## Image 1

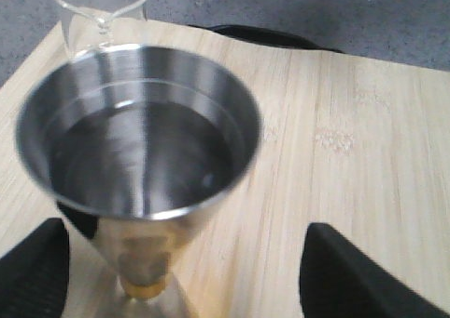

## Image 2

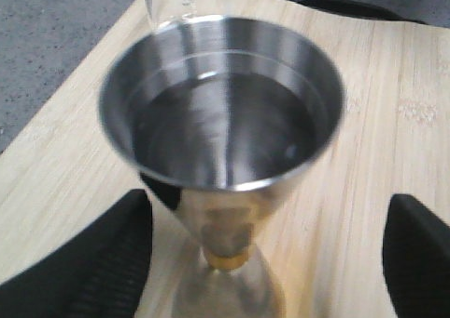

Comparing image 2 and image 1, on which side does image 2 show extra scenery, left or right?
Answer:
left
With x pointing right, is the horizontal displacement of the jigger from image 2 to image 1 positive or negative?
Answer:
negative
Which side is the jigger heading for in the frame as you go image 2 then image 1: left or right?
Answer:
left
